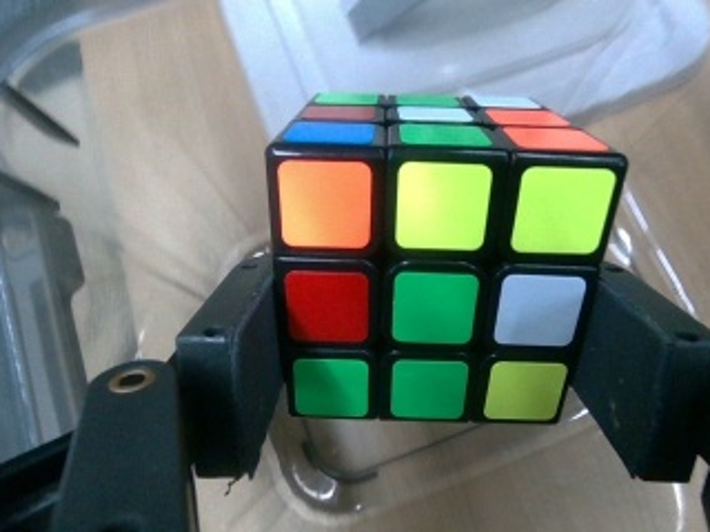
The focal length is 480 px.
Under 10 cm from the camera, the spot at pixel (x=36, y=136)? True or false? False
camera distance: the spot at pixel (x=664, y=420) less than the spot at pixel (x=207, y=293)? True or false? True
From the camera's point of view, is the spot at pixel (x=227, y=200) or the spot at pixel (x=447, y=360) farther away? The spot at pixel (x=227, y=200)
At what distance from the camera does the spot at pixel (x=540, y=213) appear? 8.3 cm
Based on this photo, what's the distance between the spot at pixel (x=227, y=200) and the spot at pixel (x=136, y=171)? 4.8 cm
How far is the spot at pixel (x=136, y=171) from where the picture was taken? 23.8 cm
